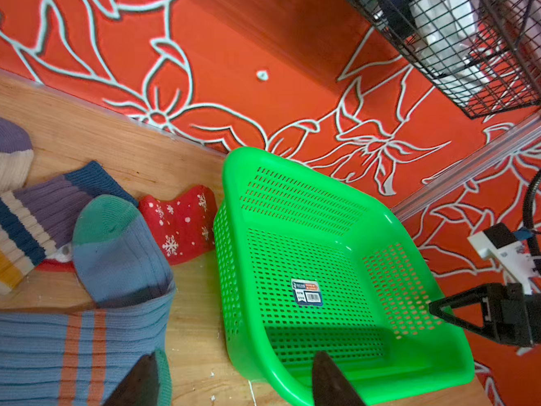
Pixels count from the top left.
Looking at the image, the green basket at (298,226) is positioned relative to the sticker at (306,289) in this vertical direction: up.
The correct sideways move for the gripper to avoid the green basket at (298,226) is to the left.
The gripper backs away from the sticker at (306,289) by moving to the left.
